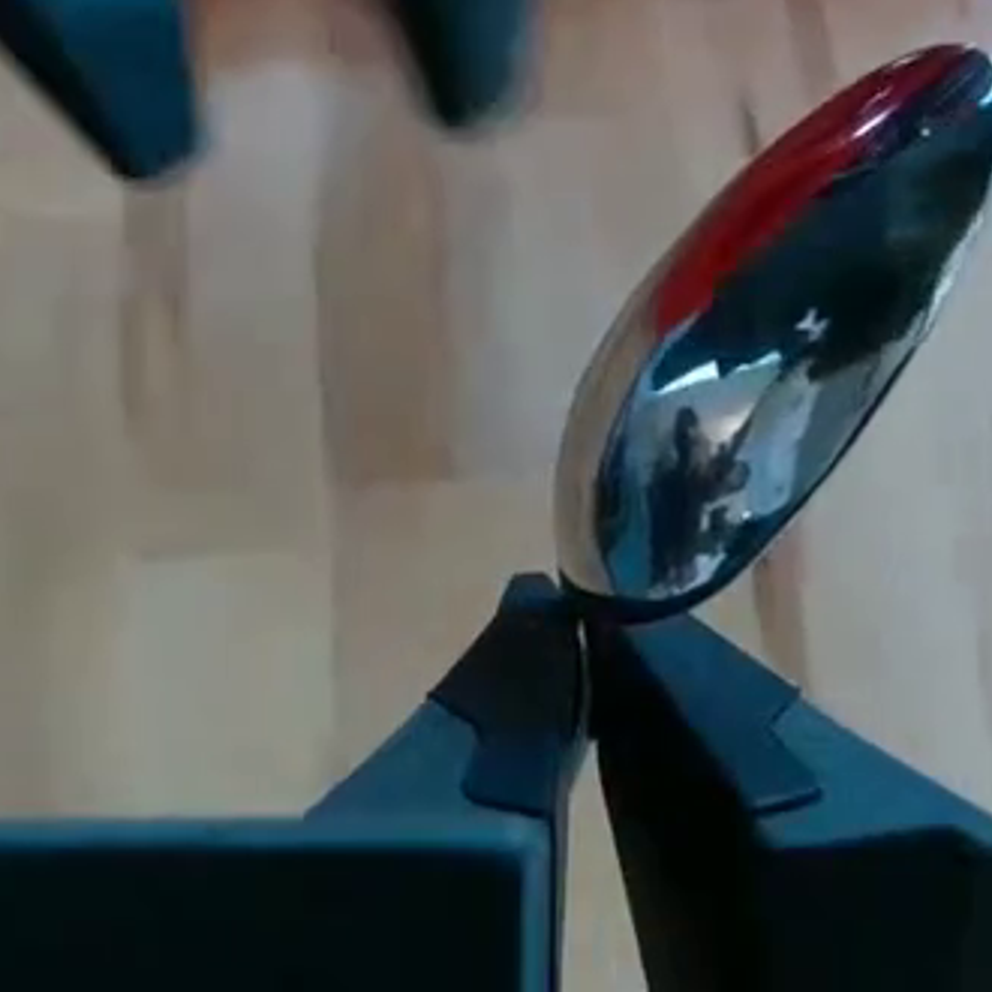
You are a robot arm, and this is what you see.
Q1. Is the spoon located at 792,317's width bigger than 1 cm?
A1. yes

Q2. What is the true length of the spoon located at 792,317, not its size in pixels? Use a full sentence.
A2. In real life, the spoon located at 792,317 is about 5.6 cm long.

